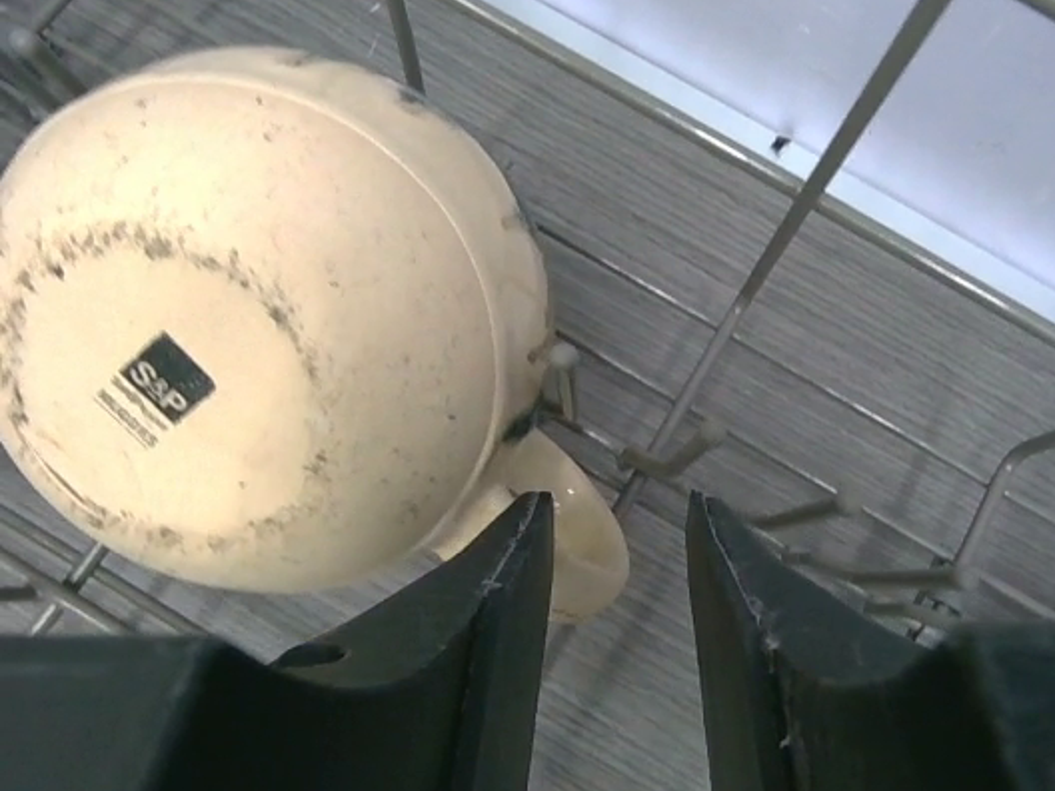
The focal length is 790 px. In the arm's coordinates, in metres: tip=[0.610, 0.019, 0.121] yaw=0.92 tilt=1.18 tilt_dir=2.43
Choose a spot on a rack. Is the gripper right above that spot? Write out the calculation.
Rack: pixel (42, 64)
Where the gripper would land: (576, 568)
Gap right in the image ≈ -0.181 m
Gap up in the image ≈ 0.162 m
Image right, in the arm's axes = (cos(yaw), sin(yaw)) = (cos(0.92), sin(0.92)) = (0.606, 0.796)
Image up, in the arm's axes = (-sin(yaw), cos(yaw)) = (-0.796, 0.606)
Move = gap right × image right + gap up × image up = -0.181 × (0.606, 0.796) + 0.162 × (-0.796, 0.606) = (-0.239, -0.046) m
New position = tip + move = (0.610, 0.019) + (-0.239, -0.046) = (0.371, -0.027) m
Length of the move = √((-0.239)² + (-0.046)²) = 0.243 m
Lined up (within 0.02 m)? 0.243 ≥ 0.02, so no
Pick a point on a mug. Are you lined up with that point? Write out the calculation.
Mug: pixel (276, 334)
Where the gripper would land: (576, 568)
Gap right in the image ≈ -0.050 m
Gap up in the image ≈ 0.013 m
Image right, in the arm's axes = (cos(yaw), sin(yaw)) = (cos(0.92), sin(0.92)) = (0.606, 0.796)
Image up, in the arm's axes = (-sin(yaw), cos(yaw)) = (-0.796, 0.606)
Move = gap right × image right + gap up × image up = -0.050 × (0.606, 0.796) + 0.013 × (-0.796, 0.606) = (-0.041, -0.032) m
New position = tip + move = (0.610, 0.019) + (-0.041, -0.032) = (0.569, -0.013) m
Length of the move = √((-0.041)² + (-0.032)²) = 0.052 m
Lined up (within 0.02 m)? 0.052 ≥ 0.02, so no
